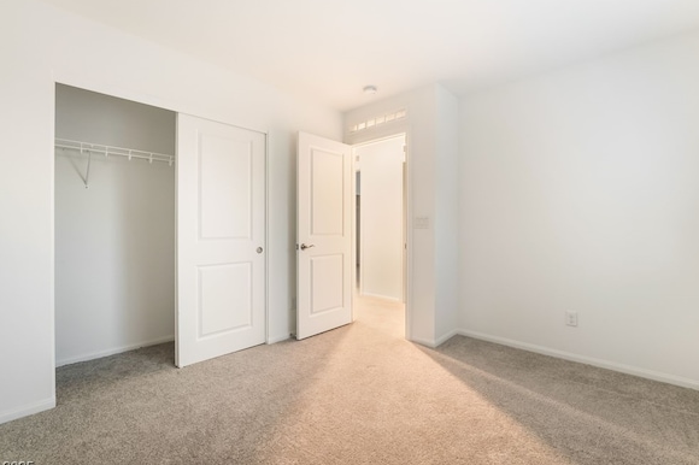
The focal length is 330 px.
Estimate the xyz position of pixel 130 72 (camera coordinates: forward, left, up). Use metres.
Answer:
(2.32, 1.56, 1.14)

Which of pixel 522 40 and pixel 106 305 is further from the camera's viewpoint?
pixel 106 305

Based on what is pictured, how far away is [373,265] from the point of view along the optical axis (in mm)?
5261

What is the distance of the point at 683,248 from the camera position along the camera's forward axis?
7.48 feet

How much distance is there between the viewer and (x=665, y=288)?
2.35 meters

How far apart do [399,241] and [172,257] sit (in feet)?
9.86

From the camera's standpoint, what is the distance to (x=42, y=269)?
1996 mm

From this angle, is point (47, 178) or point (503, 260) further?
point (503, 260)

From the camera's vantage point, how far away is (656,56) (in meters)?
2.35

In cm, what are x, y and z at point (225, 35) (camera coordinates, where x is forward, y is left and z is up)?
(231, 88, 141)

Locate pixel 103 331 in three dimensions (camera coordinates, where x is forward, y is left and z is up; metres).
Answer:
(2.90, 2.16, -0.87)

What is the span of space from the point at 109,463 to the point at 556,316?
322cm

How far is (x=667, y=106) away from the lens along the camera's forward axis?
7.59 ft

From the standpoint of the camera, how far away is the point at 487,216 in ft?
10.7

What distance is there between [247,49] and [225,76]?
43cm

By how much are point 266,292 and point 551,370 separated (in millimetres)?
2499

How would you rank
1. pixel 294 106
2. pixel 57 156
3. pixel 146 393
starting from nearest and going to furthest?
pixel 146 393, pixel 57 156, pixel 294 106

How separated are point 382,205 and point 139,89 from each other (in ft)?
11.4

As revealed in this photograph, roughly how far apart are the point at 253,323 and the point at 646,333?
3.18 meters

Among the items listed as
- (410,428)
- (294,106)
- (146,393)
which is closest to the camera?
(410,428)

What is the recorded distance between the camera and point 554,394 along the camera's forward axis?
220 centimetres

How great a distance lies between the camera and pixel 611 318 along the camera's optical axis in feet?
8.44

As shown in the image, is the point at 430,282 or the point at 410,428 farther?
the point at 430,282
